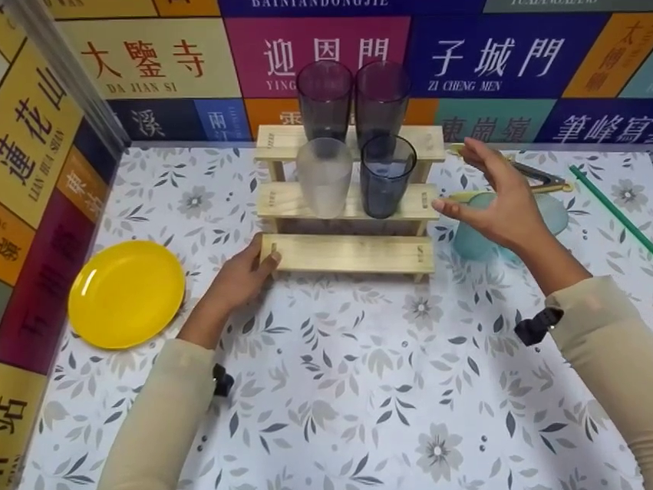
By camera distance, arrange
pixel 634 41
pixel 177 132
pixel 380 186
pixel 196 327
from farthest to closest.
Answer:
pixel 177 132 → pixel 634 41 → pixel 380 186 → pixel 196 327

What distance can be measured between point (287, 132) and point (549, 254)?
0.421m

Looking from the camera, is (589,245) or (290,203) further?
(589,245)

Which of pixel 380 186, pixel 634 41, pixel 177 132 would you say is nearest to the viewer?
pixel 380 186

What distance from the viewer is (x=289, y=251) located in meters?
0.697

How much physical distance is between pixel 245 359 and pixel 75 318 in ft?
0.999

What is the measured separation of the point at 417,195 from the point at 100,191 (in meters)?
0.674

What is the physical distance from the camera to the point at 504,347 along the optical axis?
673 millimetres

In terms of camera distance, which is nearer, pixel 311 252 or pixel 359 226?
pixel 311 252

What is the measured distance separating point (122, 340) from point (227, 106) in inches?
19.72

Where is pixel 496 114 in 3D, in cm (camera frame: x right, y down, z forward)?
(35.1, -27.0, 85.5)

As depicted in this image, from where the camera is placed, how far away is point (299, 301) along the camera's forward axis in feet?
2.338

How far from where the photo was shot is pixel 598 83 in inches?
30.71

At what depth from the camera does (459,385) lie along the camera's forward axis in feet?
2.113

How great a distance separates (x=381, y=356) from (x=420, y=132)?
0.370m

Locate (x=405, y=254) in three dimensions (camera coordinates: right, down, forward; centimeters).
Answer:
(13.5, 1.7, 69.4)

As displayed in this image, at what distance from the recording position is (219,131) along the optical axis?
0.905m

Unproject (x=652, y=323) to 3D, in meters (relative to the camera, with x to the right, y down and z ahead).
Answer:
(0.558, 0.135, 0.697)

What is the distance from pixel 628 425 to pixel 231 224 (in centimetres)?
66.2

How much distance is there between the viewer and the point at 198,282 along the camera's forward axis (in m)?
0.734

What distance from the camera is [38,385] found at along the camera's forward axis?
0.689 metres

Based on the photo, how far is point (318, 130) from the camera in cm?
59.7
